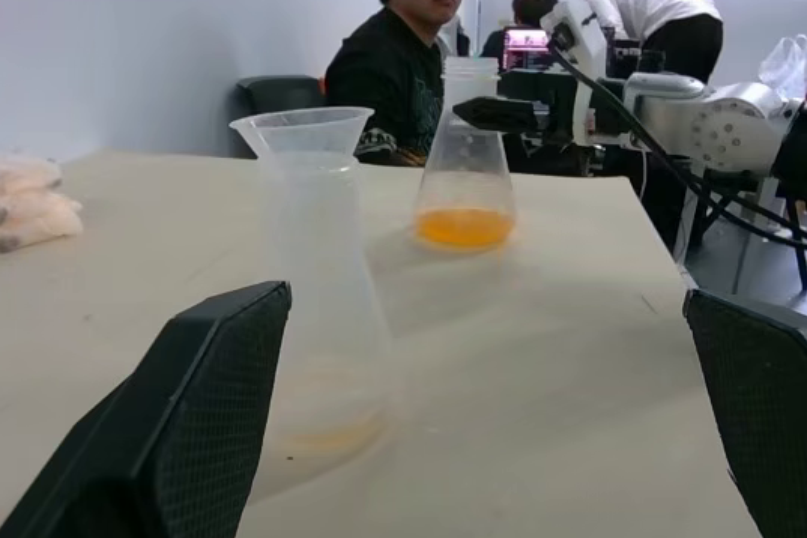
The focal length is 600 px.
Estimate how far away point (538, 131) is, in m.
0.430
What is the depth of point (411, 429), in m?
0.274
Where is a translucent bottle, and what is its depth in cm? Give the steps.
Position in the image: (465, 205)
Opposite edges: (464, 246), (470, 59)
Span in the image = sqrt((470 - 464)^2 + (246 - 59)^2) = 187 px
Actual span: about 14.6 cm
Depth = focal length * actual span / span in the image = 600 * 14.6 / 187 = 46.8 cm
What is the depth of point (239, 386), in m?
0.077
